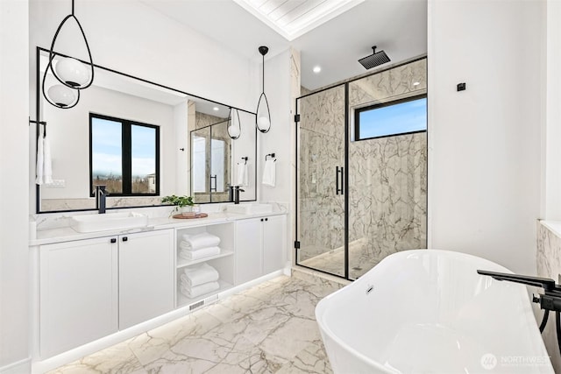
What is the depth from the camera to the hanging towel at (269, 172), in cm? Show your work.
Opposite edges: (269, 159), (268, 186)
Real span across the line of sight ≈ 35.8 cm
Apparent span = √((269 − 268)² + (186 − 159)²) = 27 px
Focal length ≈ 240 px
Distance from the camera = focal length × real span / apparent span = 240 × 35.8 / 27 = 318.2 cm
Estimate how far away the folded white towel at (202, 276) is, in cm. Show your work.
Opposite edges: (180, 280), (217, 270)
Real span across the line of sight ≈ 36.7 cm
Apparent span = √((217 − 180)² + (280 − 270)²) = 38 px
Distance from the camera = focal length × real span / apparent span = 240 × 36.7 / 38 = 231.8 cm
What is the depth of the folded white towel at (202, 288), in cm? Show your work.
Opposite edges: (180, 292), (219, 288)
Real span across the line of sight ≈ 37.0 cm
Apparent span = √((219 − 180)² + (292 − 288)²) = 39 px
Distance from the camera = focal length × real span / apparent span = 240 × 37.0 / 39 = 227.7 cm
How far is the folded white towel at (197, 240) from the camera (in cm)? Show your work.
Opposite edges: (180, 243), (220, 238)
Real span across the line of sight ≈ 38.7 cm
Apparent span = √((220 − 180)² + (243 − 238)²) = 40 px
Distance from the camera = focal length × real span / apparent span = 240 × 38.7 / 40 = 232.2 cm
